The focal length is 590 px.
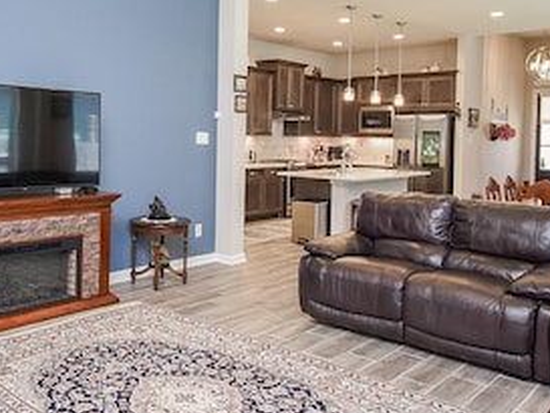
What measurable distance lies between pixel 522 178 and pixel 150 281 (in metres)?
9.39

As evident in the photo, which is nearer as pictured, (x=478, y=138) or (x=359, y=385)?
(x=359, y=385)

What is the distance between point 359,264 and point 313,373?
973mm

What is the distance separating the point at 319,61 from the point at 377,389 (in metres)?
9.22

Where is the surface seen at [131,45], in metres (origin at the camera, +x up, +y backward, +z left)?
(1.48, -5.24, 1.32)

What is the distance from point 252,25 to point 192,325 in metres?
6.06

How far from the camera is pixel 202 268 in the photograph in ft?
19.8

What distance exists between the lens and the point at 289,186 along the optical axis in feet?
33.8

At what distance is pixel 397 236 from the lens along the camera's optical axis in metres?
4.55

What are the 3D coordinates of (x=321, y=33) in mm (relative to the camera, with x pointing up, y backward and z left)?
(2836, -9587, -723)

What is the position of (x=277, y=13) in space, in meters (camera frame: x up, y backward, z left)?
(2.66, -7.99, -0.01)

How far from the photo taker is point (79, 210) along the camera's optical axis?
442 centimetres

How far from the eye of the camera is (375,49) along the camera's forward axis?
11.2 m

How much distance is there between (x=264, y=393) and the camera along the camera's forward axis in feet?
10.4

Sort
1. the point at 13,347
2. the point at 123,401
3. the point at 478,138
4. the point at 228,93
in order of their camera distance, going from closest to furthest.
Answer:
the point at 123,401, the point at 13,347, the point at 228,93, the point at 478,138

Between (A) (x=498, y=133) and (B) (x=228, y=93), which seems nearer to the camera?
(B) (x=228, y=93)

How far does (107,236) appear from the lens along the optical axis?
185 inches

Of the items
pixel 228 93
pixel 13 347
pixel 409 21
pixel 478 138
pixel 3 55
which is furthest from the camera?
pixel 478 138

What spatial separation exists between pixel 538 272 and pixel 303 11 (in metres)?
5.18

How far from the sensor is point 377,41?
1038 cm

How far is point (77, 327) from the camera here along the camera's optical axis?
160 inches

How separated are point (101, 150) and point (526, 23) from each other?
639 cm

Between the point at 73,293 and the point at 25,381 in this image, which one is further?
the point at 73,293
